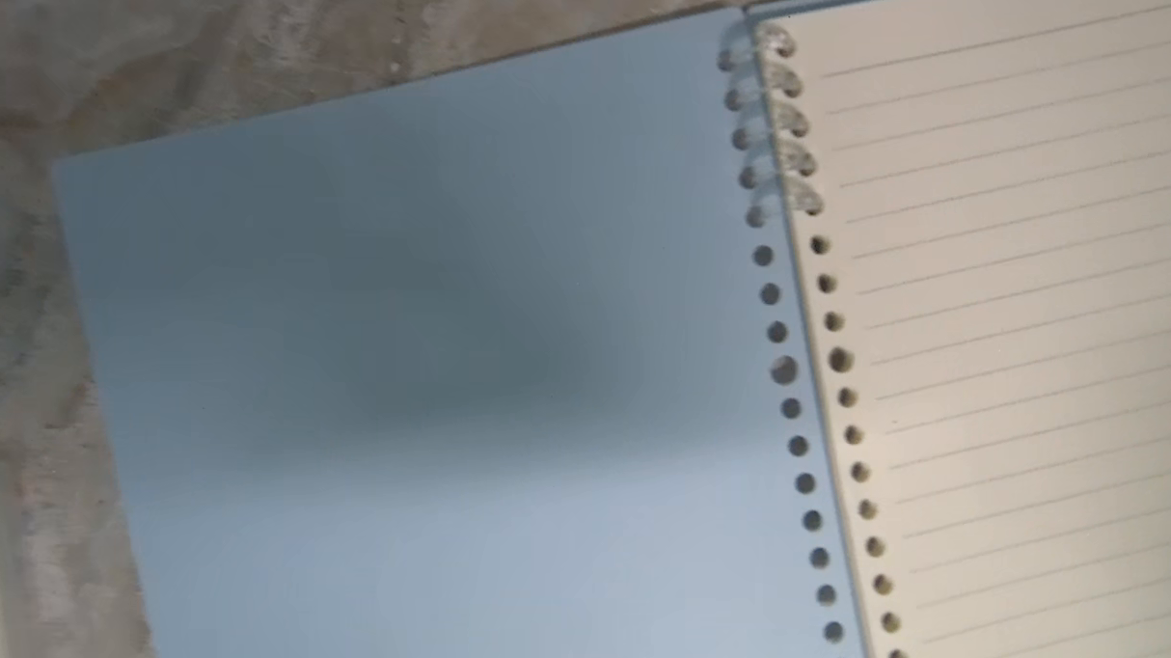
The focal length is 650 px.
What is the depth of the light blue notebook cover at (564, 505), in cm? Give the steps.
True span ~ 18.2 cm
Endpoints: (144, 587), (820, 456)
Apparent span = sqrt((820 - 144)**2 + (587 - 456)**2) = 689 px
Depth = focal length * true span / apparent span = 650 * 18.2 / 689 = 17.2 cm
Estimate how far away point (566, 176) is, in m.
0.171
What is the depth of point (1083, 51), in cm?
17.3
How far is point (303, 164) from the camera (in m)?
0.170
